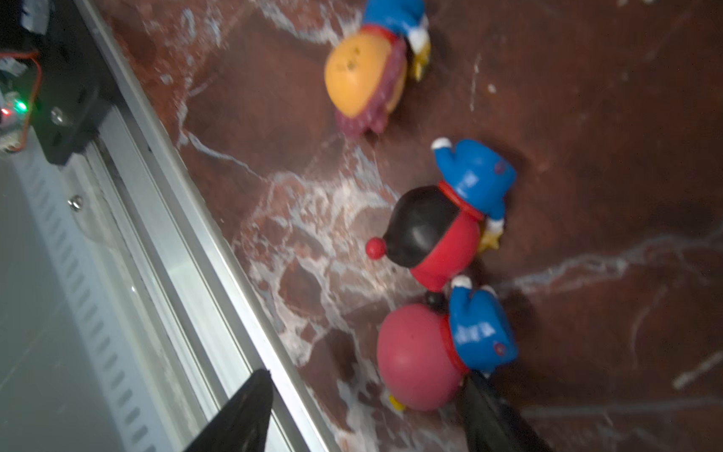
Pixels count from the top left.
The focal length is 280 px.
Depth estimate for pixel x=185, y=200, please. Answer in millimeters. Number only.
156

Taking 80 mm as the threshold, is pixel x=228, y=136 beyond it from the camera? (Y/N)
Y.

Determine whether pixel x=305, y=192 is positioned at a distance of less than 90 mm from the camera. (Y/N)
N.

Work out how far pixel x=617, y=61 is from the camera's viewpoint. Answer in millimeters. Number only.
88

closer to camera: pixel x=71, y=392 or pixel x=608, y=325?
pixel x=608, y=325

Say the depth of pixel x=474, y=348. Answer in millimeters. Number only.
84

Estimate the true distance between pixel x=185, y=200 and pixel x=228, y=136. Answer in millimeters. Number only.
43

